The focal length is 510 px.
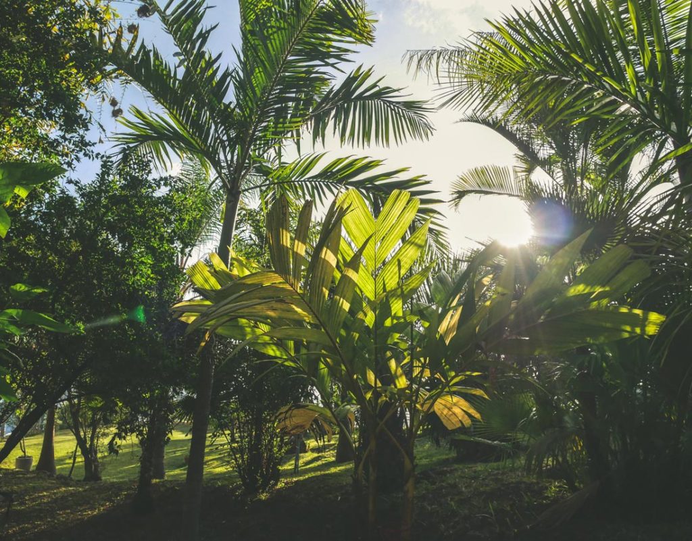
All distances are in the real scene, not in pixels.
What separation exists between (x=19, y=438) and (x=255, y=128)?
4.15 metres

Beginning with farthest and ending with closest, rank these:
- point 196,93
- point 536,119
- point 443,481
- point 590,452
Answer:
1. point 536,119
2. point 443,481
3. point 196,93
4. point 590,452

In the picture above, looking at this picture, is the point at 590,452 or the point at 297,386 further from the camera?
the point at 297,386

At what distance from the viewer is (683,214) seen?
8.29ft

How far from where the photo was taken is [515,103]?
11.3 ft

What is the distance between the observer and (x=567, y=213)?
482 cm

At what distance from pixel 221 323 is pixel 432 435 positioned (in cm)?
684

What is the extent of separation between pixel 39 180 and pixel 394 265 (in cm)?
182

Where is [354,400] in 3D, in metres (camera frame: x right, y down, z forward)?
(0.06, 0.91, 3.58)

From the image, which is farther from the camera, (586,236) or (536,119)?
(536,119)

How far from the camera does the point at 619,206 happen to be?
3770mm

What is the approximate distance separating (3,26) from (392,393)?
16.9ft

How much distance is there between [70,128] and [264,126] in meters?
2.03

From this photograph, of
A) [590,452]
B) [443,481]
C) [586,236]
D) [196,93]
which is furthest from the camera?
[443,481]

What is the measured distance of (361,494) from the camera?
10.1 feet

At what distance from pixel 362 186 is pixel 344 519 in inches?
131

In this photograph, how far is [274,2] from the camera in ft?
16.5

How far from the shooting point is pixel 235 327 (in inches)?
124

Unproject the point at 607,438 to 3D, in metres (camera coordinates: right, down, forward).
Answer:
(2.15, 1.37, 4.21)

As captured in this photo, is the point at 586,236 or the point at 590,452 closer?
the point at 586,236

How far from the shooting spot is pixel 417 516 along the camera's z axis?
4.89 m

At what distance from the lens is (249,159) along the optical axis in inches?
210

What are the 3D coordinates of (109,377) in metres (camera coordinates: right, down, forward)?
(-2.37, 1.07, 5.13)
